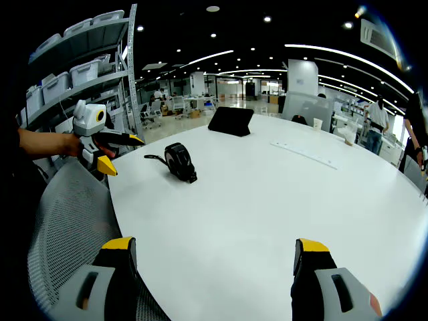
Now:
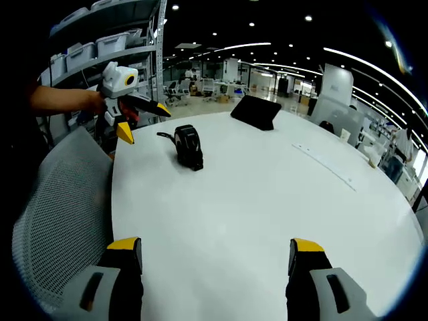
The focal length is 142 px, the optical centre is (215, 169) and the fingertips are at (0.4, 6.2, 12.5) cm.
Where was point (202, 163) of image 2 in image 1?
[195, 175]
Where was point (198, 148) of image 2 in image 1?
[189, 163]
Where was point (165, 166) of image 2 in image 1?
[161, 184]
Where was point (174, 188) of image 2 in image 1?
[175, 201]
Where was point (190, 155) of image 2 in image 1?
[183, 170]
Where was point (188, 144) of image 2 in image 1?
[181, 159]
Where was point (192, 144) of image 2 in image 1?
[184, 159]
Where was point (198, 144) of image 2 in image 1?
[189, 158]
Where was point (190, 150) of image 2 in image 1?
[183, 165]
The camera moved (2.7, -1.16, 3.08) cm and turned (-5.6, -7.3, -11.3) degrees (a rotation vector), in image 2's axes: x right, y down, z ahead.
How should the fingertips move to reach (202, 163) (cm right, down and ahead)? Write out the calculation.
Same point in image 1: (195, 175)
Lens distortion: small
With the camera's turn undone = (195, 175) rotated by (5.6, 7.3, 11.3) degrees = (214, 159)
Shift in x = 214 - 202 = 12 px
Pixels from centre = 214 - 215 = -1 px
Depth = (focal length * move right - pixels from centre * move ahead) / shift = (142 * 2.7 - (-1) * 3.08) / 12 = (383.4 - (-3.08)) / 12 = 386.48 / 12 = 32.2 cm
Right of the camera ≈ -3.1 cm
Down from the camera ≈ -1.5 cm
Offset = (right, down, depth) - fingertips = (-3.1, -1.5, 32.2) - (0.4, 6.2, 12.5) = (-3.5, -7.7, 19.7) cm
Would closing now pinch that exact spot? no
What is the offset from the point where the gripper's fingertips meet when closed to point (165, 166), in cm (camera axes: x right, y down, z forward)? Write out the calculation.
Same point in image 1: (161, 184)
Lens distortion: small
With the camera's turn undone = (161, 184) rotated by (5.6, 7.3, 11.3) degrees = (180, 161)
Shift in x = 180 - 165 = 15 px
Pixels from centre = 180 - 215 = -35 px
Depth = (focal length * move right - pixels from centre * move ahead) / shift = (142 * 2.7 - (-35) * 3.08) / 15 = (383.4 - (-107.8)) / 15 = 491.2 / 15 = 32.7 cm
Right of the camera ≈ -12.1 cm
Down from the camera ≈ -0.8 cm
Offset = (right, down, depth) - fingertips = (-12.1, -0.8, 32.7) - (0.4, 6.2, 12.5) = (-12.5, -7.0, 20.2) cm
Would closing now pinch that exact spot? no
